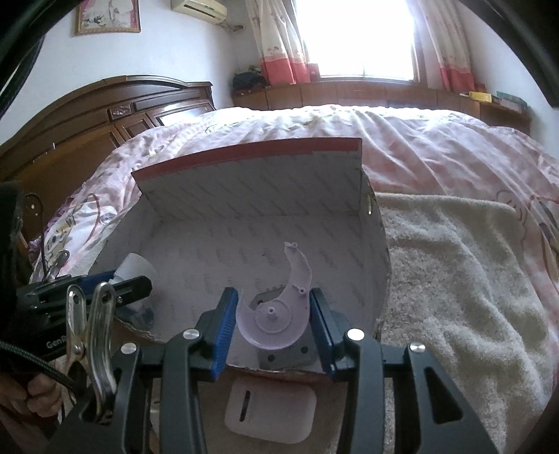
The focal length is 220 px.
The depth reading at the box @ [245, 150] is 18.4 cm.
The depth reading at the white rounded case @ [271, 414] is 9.4 cm.
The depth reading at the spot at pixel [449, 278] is 13.6 cm.
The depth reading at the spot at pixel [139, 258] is 17.3 cm.
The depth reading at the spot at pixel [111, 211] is 45.4 cm.
